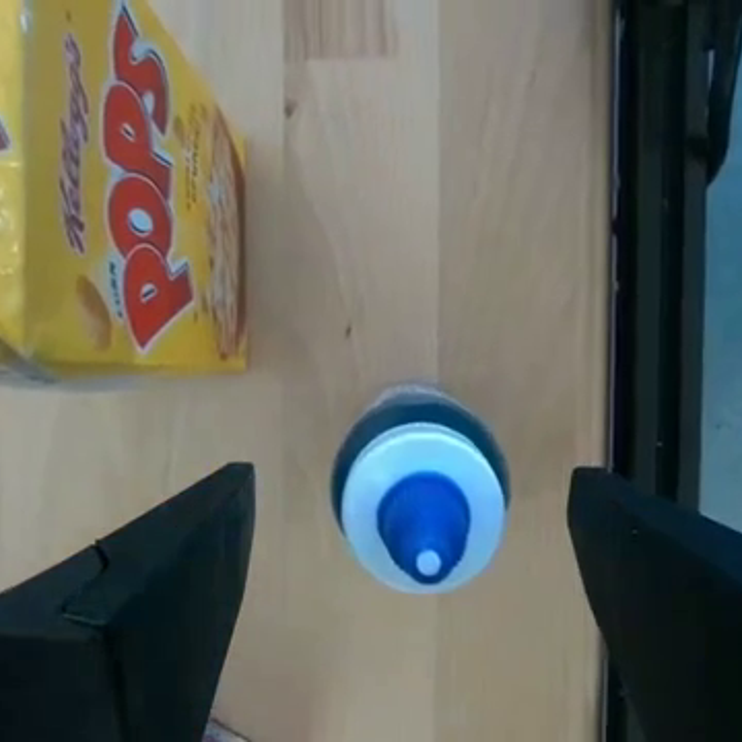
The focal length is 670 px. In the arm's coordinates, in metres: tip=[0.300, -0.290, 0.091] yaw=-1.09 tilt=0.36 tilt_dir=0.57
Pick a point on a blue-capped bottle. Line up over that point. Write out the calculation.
Blue-capped bottle: at (421, 495)
Spot straight below the gripper: (410, 493)
Gap right in the image ≈ 0.001 m
Gap up in the image ≈ 0.000 m
Image right, in the arm's axes = (cos(yaw), sin(yaw)) = (cos(-1.09), sin(-1.09)) = (0.462, -0.887)
Image up, in the arm's axes = (-sin(yaw), cos(yaw)) = (0.887, 0.462)
Move = gap right · image right + gap up · image up = 0.001 · (0.462, -0.887) + 0.000 · (0.887, 0.462) = (0.000, -0.001) m
Goal = tip + move = (0.300, -0.290) + (0.000, -0.001) = (0.300, -0.291) m
Length of the move = √(0.000² + (-0.001)²) = 0.001 m
Lined up before moving (within 0.02 m)? 0.001 < 0.02, so yes
